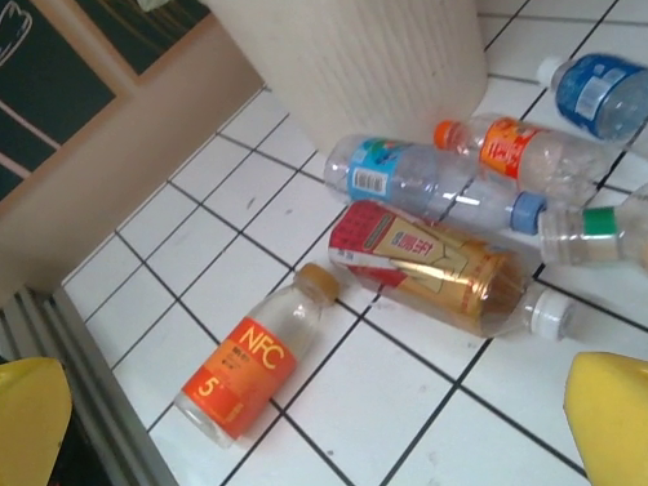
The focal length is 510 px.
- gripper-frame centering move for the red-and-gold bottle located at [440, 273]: right by 9.1 centimeters / down by 13.2 centimeters
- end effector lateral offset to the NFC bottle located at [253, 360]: left by 4.1 centimeters
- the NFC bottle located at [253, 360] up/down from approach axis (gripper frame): down by 21.2 centimeters
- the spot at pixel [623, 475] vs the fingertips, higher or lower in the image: lower
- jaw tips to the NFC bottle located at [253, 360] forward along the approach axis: 22.1 centimeters
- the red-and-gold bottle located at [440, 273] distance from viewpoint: 35.0 centimeters
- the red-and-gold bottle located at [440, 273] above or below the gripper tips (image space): above
